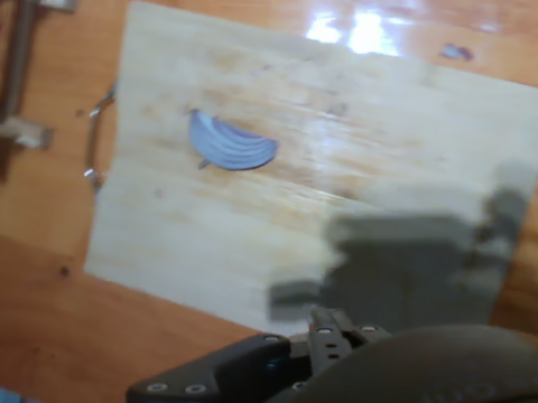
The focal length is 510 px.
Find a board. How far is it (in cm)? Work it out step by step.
Location: (365, 227)
Edges: (116, 148), (518, 232)
Apparent size = sqrt((518 - 116)^2 + (232 - 148)^2) = 411 px
True size: about 32.5 cm
Depth = focal length * true size / apparent size = 510 * 32.5 / 411 = 40.3 cm
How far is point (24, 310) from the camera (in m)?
0.494
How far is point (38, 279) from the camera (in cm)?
48.5
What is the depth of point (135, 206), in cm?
44.1
